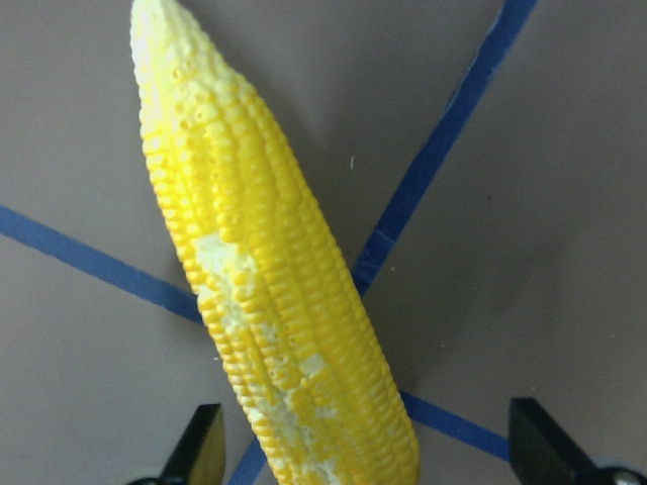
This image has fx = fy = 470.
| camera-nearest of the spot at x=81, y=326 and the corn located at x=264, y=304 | corn located at x=264, y=304 |
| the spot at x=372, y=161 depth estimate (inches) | 7.0 |
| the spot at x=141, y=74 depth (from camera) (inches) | 5.7 |
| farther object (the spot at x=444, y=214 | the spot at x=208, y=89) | spot at x=444, y=214 |
